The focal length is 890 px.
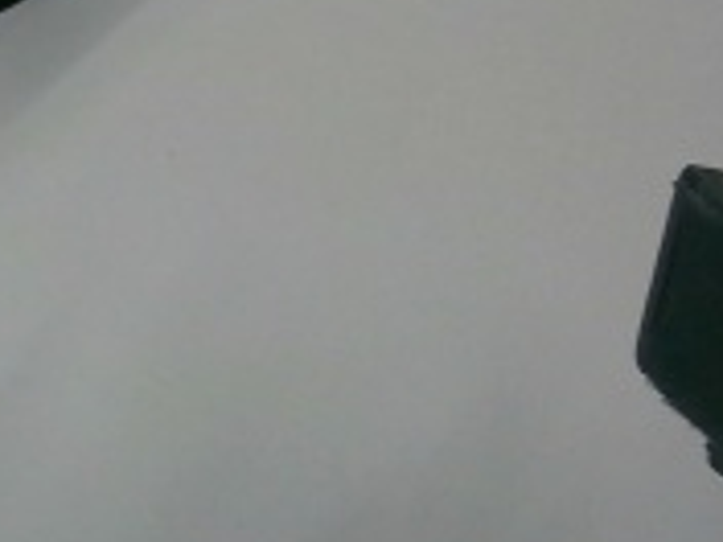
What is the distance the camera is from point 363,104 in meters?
0.24

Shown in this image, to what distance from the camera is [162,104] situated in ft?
0.79

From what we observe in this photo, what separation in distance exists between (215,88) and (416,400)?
4.56 inches

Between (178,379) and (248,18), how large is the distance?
138 mm

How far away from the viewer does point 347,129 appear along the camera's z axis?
22.9 cm

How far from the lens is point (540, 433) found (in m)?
0.17

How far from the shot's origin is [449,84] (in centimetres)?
24.1

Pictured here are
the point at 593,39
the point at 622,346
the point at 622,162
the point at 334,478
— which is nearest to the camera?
the point at 334,478

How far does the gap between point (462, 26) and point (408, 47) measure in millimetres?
17

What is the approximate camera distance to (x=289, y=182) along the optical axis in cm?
21.5

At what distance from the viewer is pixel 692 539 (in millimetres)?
152

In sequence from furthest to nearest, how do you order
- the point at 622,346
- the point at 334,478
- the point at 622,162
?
the point at 622,162
the point at 622,346
the point at 334,478

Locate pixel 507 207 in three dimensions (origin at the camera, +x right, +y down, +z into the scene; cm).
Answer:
(3.1, -1.4, 20.7)

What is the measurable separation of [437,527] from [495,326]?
45 millimetres

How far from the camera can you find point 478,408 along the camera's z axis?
169mm

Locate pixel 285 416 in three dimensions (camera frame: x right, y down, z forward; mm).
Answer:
(-14, 27, 168)

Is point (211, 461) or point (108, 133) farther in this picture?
point (108, 133)

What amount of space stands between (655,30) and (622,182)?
0.07m

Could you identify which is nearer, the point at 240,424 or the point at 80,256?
the point at 240,424

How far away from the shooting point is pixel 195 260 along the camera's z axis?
19.7 cm

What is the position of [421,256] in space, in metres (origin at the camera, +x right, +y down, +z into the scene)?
(0.012, -0.003, 0.197)

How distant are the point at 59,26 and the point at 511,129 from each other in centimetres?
14.6
